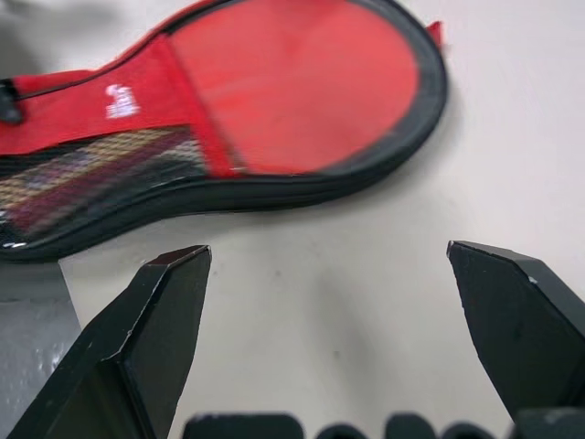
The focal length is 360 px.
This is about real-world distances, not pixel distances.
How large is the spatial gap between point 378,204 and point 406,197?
0.014m

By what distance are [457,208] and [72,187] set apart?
179mm

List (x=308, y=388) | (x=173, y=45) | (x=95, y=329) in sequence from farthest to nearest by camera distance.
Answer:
1. (x=173, y=45)
2. (x=308, y=388)
3. (x=95, y=329)

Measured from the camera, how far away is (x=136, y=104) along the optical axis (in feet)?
0.608

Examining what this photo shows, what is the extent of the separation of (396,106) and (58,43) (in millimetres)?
208

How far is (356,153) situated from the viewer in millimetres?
171

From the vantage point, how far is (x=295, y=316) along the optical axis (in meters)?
0.150

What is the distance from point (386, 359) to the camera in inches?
5.52

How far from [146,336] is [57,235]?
0.119 m

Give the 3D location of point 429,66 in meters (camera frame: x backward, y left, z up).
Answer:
(-0.196, -0.078, 0.084)

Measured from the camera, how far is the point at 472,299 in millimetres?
91

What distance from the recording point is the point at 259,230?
16.7 cm

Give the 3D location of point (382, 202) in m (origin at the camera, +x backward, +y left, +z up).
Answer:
(-0.172, -0.046, 0.008)

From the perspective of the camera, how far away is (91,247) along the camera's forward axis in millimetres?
166

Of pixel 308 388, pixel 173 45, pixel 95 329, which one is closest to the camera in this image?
pixel 95 329

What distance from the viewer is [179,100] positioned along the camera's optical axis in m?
0.186

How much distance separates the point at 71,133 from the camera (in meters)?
0.178

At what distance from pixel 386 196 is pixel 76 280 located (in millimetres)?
147

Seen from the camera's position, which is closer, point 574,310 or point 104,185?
point 574,310

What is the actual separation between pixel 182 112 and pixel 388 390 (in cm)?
15.6

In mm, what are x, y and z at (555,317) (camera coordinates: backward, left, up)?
(-63, -48, -17)

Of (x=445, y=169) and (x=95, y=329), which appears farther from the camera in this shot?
(x=445, y=169)
